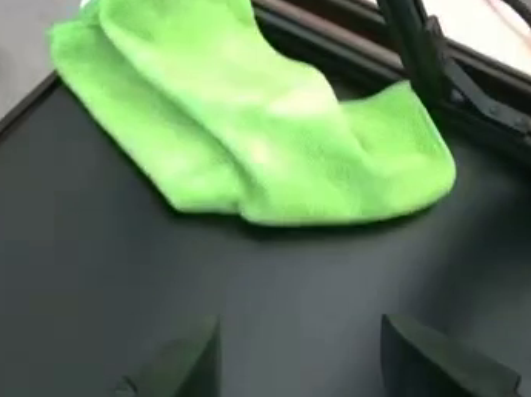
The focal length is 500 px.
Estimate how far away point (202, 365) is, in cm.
9.0
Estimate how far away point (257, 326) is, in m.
0.275
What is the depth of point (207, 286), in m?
0.281
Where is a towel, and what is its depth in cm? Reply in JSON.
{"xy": [251, 116], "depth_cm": 28.5}
